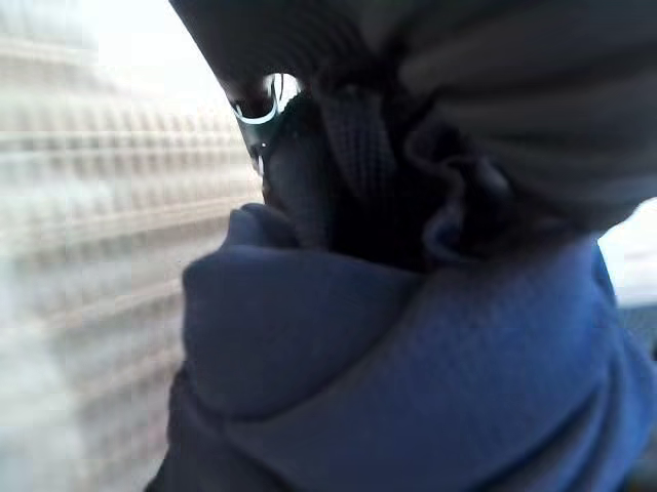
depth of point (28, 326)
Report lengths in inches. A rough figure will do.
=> Roughly 5 in
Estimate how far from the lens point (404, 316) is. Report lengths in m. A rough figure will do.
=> Roughly 0.06 m
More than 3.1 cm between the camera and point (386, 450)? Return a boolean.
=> True
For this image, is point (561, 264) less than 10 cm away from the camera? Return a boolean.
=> True
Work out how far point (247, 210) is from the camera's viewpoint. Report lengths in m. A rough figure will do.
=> Roughly 0.08 m
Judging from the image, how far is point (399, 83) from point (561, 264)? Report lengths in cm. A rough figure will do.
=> Roughly 5 cm
